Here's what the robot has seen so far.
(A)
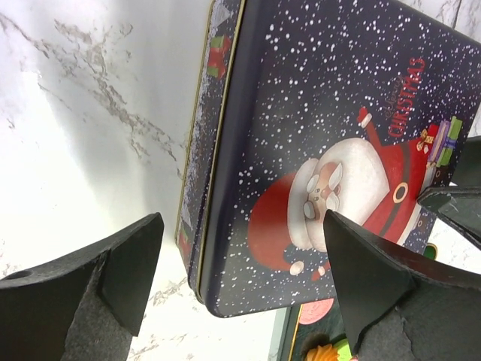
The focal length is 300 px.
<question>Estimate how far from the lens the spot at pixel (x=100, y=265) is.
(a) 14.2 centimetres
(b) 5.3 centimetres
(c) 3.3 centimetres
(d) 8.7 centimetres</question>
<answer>d</answer>
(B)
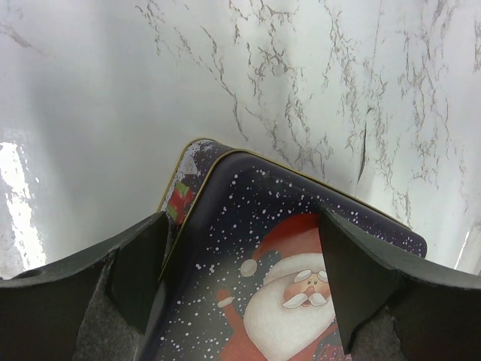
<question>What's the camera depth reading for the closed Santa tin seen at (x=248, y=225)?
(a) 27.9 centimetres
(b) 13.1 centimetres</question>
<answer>b</answer>
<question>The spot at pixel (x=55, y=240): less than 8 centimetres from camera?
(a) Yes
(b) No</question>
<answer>b</answer>
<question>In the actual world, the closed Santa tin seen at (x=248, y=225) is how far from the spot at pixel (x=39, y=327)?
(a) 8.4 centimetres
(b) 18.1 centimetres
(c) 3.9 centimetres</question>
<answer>a</answer>
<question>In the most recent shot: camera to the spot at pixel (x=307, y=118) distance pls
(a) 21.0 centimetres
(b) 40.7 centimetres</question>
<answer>a</answer>
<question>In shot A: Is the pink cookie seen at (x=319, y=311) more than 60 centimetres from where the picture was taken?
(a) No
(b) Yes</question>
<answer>a</answer>
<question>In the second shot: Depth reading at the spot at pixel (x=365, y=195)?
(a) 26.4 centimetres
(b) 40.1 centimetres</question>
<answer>a</answer>
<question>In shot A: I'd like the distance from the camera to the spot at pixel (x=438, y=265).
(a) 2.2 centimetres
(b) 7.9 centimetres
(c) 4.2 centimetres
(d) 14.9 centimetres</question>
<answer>b</answer>
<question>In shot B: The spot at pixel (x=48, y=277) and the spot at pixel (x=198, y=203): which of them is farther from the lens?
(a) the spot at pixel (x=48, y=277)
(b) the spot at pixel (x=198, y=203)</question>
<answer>b</answer>
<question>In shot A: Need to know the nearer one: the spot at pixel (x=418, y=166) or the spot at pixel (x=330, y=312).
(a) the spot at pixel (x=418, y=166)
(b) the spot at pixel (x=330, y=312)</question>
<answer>a</answer>
